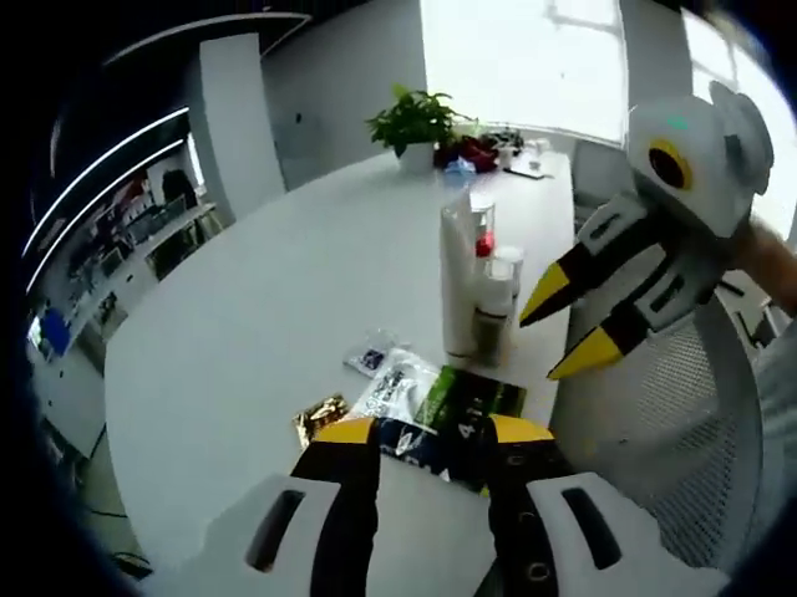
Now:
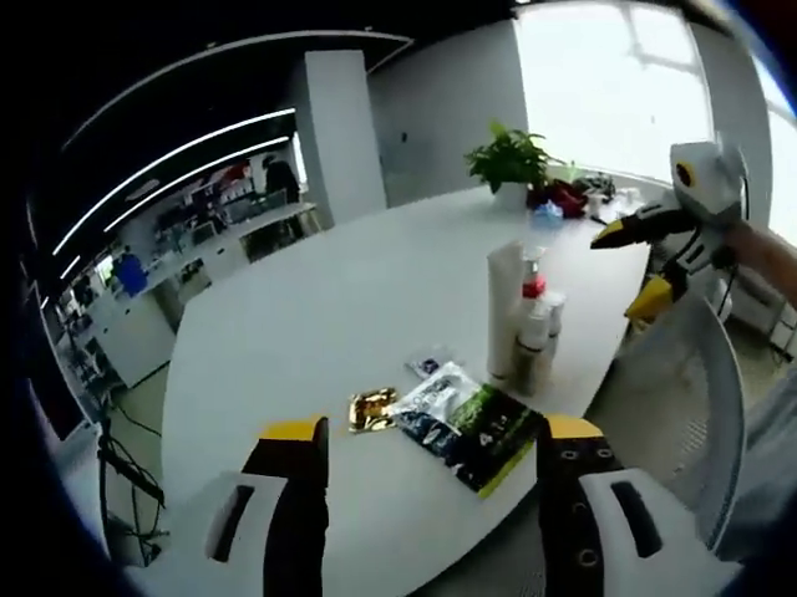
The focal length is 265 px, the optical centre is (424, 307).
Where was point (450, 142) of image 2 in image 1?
[346, 116]
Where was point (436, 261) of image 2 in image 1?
[349, 237]
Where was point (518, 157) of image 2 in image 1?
[424, 116]
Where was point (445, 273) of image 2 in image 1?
[362, 247]
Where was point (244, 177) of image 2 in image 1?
[143, 191]
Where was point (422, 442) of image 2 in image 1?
[395, 453]
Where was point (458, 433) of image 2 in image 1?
[432, 431]
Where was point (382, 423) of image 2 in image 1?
hidden
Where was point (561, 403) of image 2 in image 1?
[529, 368]
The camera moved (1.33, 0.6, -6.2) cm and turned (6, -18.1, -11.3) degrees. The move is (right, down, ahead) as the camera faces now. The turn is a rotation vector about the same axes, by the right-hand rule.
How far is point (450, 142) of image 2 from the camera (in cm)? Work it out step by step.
Same point in image 1: (346, 116)
Lens distortion: too large to triangulate
Estimated depth: about 244.8 cm
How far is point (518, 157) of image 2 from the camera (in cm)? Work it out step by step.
Same point in image 1: (424, 116)
Lens distortion: too large to triangulate
Estimated depth: about 85.2 cm
